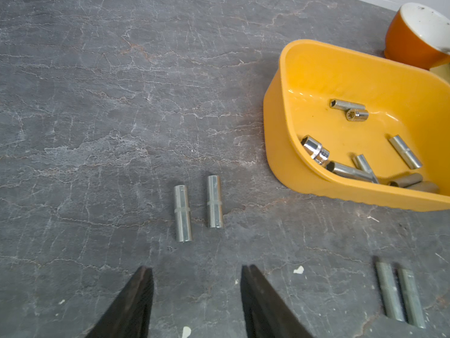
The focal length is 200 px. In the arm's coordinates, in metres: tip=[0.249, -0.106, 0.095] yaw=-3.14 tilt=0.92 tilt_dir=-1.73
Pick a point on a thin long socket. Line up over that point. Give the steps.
Thin long socket: at (181, 193)
Going straight down, the gripper lands at: (175, 267)
Gap right in the picture ≈ 0.002 m
Gap up in the picture ≈ 0.060 m
Picture right, in the arm's axes = (cos(yaw), sin(yaw)) = (cos(-3.14), sin(-3.14)) = (-1.000, -0.002)
Picture up, in the arm's axes = (-sin(yaw), cos(yaw)) = (0.002, -1.000)
Move = gap right * picture right + gap up * picture up = 0.002 * (-1.000, -0.002) + 0.060 * (0.002, -1.000) = (-0.002, -0.060) m
Target = tip + move = (0.249, -0.106) + (-0.002, -0.060) = (0.247, -0.166) m
Length of the move = sqrt((-0.002)^2 + (-0.060)^2) = 0.060 m
Lined up before the move (within 0.02 m)? 0.060 >= 0.02, so no
